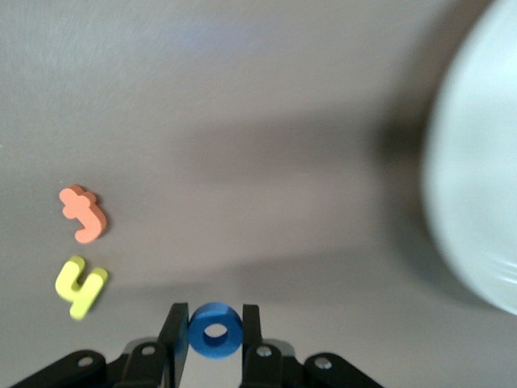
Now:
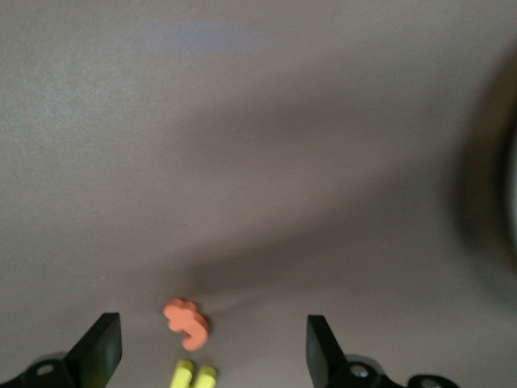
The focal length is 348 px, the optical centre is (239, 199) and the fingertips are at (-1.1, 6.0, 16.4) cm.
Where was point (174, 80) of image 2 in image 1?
out of view
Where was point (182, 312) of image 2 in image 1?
[79, 198]
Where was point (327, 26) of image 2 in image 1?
out of view
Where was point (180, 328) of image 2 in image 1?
[74, 216]
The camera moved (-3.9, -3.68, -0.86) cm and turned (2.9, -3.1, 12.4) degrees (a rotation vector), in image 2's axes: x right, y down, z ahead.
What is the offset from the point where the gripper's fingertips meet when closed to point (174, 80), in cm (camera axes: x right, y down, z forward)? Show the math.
Same point in image 1: out of view, so can't triangulate
Depth by eye ≈ 16.7 cm
Right of the camera = (x − centre x) × depth / focal length = (174 − 239) × 16.7 / 348 = -3.1 cm
Down from the camera = (y − centre y) × depth / focal length = (80 − 199) × 16.7 / 348 = -5.7 cm
From the fingertips = (right, down, depth) − fingertips = (-3.1, -5.7, 16.7) − (-1.1, 6.0, 16.4) = (-2.0, -11.7, 0.3) cm
Is that point where the fingertips would close? no
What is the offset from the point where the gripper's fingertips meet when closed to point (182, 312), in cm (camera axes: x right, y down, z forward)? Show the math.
Same point in image 1: (79, 198)
Lens distortion: small
Without the rotation = (79, 198) rotated by (-2.9, 3.1, -12.4) degrees = (106, 247)
Disparity in x = 106 − 182 = -76 px
Pixels from centre = 106 − 239 = -133 px
Depth = (focal length × move right − pixels from centre × move ahead) / disparity = (348 × (-3.9) − (-133) × (-0.86)) / (-76) = (-1357.2 − 114.38) / (-76) = -1471.58 / (-76) = 19.4 cm
Right of the camera = (x − centre x) × depth / focal length = (182 − 239) × 19.4 / 348 = -3.2 cm
Down from the camera = (y − centre y) × depth / focal length = (312 − 199) × 19.4 / 348 = 6.3 cm
From the fingertips = (right, down, depth) − fingertips = (-3.2, 6.3, 19.4) − (-1.1, 6.0, 16.4) = (-2.1, 0.3, 3.0) cm
Is that point where the fingertips would close? no
